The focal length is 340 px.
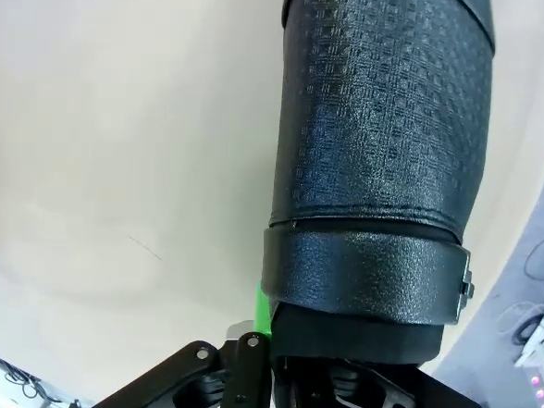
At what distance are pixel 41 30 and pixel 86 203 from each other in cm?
11.1

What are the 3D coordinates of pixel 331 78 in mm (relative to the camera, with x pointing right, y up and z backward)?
(17, 36, -90)

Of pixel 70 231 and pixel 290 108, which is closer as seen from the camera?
pixel 290 108

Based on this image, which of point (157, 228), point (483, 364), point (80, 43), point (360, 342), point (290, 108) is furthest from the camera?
point (483, 364)

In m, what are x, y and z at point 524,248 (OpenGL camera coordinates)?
(1.121, -0.194, -1.186)

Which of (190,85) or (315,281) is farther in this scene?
(190,85)

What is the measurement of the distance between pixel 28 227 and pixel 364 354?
0.253m

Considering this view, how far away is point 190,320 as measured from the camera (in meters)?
0.238

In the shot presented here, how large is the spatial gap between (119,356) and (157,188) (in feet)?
0.703

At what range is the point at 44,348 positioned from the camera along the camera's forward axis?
0.321m

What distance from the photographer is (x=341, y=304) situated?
0.265 ft

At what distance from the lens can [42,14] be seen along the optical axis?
13.1cm

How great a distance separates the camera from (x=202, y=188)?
0.177m

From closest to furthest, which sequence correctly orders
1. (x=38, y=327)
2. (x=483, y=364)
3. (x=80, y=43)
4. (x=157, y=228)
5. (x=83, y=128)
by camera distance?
(x=80, y=43)
(x=83, y=128)
(x=157, y=228)
(x=38, y=327)
(x=483, y=364)

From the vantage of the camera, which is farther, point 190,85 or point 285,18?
point 190,85

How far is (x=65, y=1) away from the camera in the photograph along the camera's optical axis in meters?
0.127

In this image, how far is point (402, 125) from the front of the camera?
0.083 m

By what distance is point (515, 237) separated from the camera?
0.167m

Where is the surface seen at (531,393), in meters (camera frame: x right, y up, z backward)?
(2.167, -1.576, -1.850)

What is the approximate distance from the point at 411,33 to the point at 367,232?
0.058m

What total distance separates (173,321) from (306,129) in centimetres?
20.4

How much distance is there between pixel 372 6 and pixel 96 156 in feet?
0.529

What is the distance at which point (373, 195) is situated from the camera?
0.272ft
